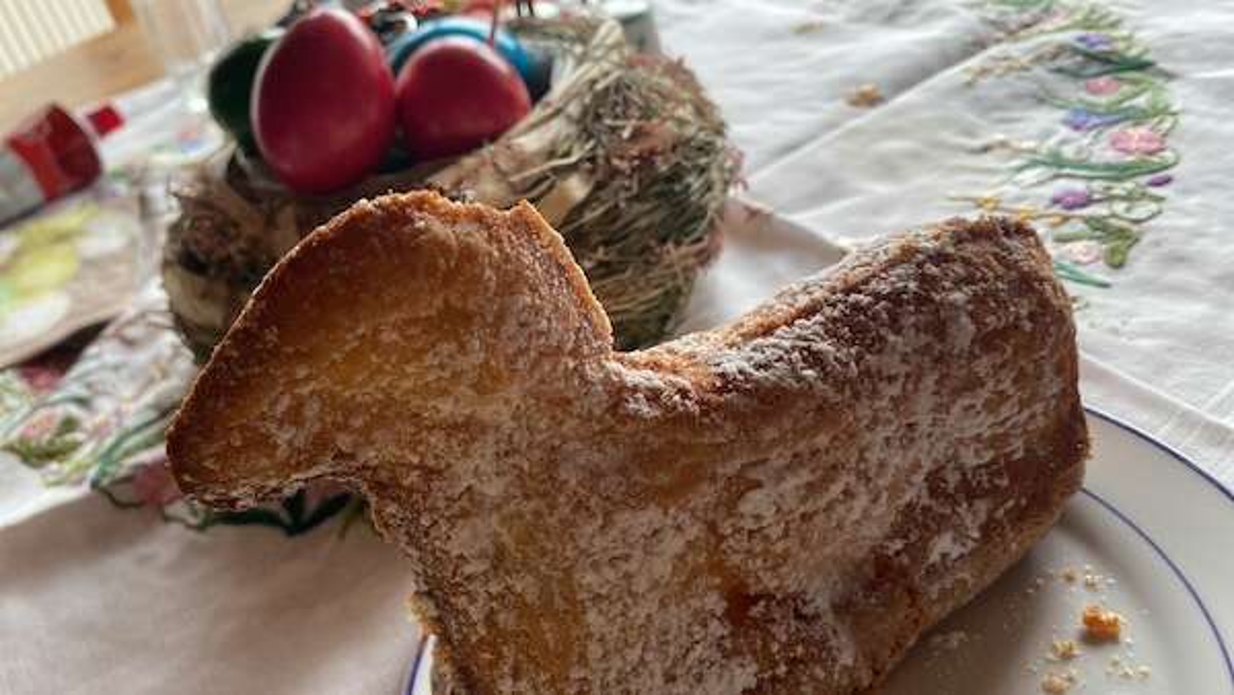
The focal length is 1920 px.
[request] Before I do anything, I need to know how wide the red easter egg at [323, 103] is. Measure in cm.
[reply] approximately 4.6 centimeters
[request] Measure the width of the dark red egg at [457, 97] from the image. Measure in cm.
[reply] approximately 4.2 centimeters
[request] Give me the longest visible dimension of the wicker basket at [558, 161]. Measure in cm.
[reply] approximately 19.0 centimeters
